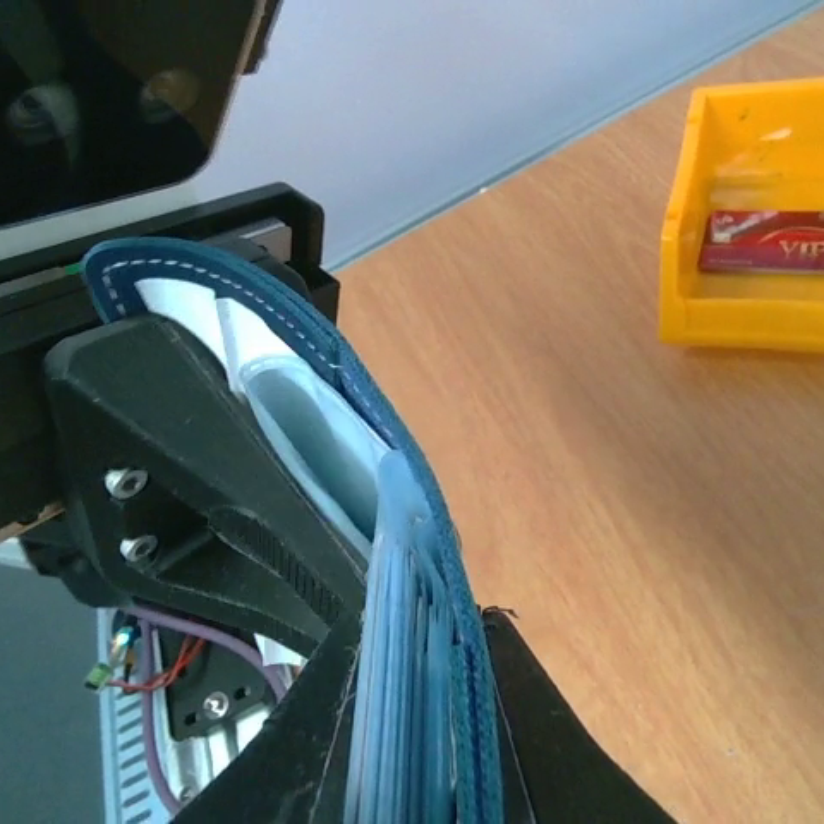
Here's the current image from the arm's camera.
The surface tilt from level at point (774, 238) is 1°.
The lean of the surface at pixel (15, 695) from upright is 90°.
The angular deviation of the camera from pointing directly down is 39°.
